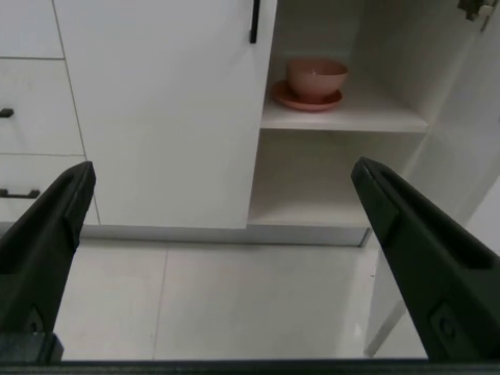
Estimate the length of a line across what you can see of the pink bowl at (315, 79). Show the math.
Physical size ≈ 13.1 cm
Opposite edges: (286, 79), (345, 79)
Size in the image = 345 - 286 = 59 px
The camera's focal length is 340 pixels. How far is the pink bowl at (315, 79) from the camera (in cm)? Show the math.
Depth = focal length × physical size / size in the image = 340 × 13.1 / 59 = 75.5 cm
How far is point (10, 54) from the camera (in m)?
0.66
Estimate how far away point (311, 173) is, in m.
1.06
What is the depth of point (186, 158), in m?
0.78
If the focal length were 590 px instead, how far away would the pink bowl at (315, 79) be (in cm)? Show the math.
Depth = focal length × physical size / size in the image = 590 × 13.1 / 59 = 131.0 cm
